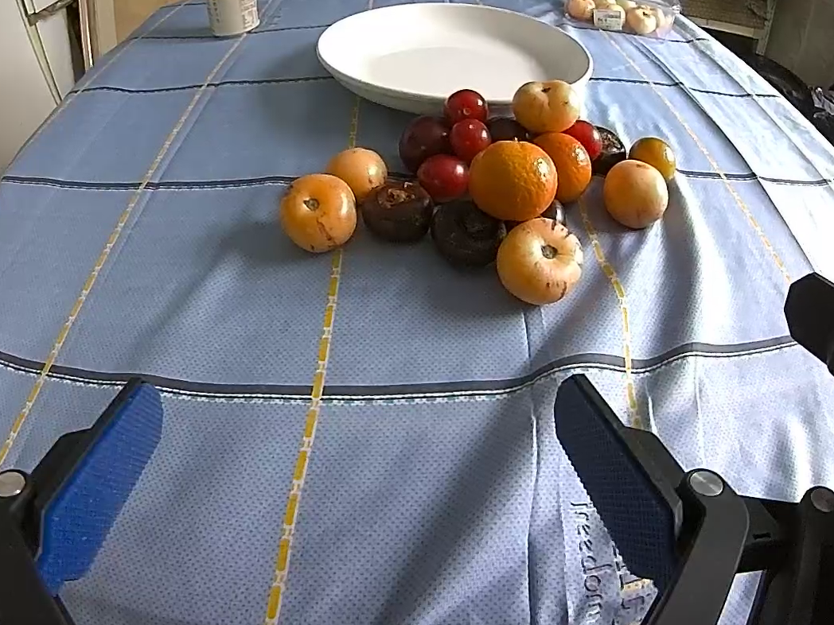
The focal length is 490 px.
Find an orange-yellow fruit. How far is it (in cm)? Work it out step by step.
Location: (509, 176)
Edge pixels: (510, 220), (515, 141)
Size in the image = √((515 - 510)² + (220 - 141)²) = 79 px
True size ≈ 4.1 cm
Depth = focal length · true size / size in the image = 490 · 4.1 / 79 = 25.4 cm
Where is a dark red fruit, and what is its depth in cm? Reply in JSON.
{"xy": [443, 172], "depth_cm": 29.3}
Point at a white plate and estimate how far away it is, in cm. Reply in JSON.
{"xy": [403, 58], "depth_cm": 46.5}
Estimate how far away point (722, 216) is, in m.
0.286
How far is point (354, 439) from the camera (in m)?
0.198
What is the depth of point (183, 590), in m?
0.148
